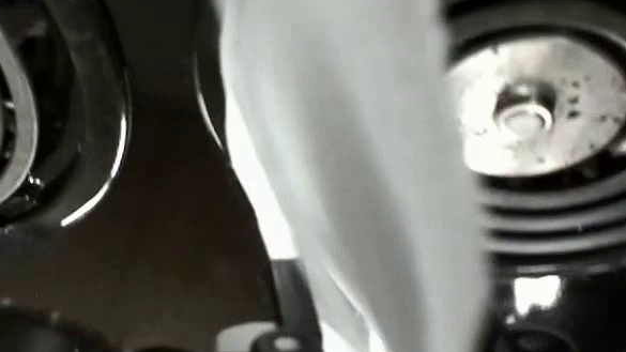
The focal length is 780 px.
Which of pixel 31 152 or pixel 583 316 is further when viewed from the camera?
pixel 583 316

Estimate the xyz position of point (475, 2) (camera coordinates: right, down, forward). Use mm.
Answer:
(40, -43, 207)

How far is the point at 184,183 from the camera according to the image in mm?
282

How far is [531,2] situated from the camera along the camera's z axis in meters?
0.204

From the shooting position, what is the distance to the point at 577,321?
0.315 metres

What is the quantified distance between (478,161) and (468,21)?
5.0 centimetres

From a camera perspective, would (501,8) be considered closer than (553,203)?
Yes

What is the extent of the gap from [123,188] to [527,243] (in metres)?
0.143

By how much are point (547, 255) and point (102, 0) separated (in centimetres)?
16.8

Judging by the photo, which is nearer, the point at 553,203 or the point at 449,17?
the point at 449,17

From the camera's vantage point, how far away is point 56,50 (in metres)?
0.231

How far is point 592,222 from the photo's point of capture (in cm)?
26.1

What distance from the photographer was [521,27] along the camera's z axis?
210 mm

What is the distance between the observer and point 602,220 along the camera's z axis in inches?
10.28

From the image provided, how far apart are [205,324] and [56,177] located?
0.373 feet

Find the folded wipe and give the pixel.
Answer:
[339,100]

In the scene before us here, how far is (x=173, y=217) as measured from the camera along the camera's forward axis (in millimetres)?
297

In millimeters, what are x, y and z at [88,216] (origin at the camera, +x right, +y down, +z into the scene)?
(-88, 16, 301)
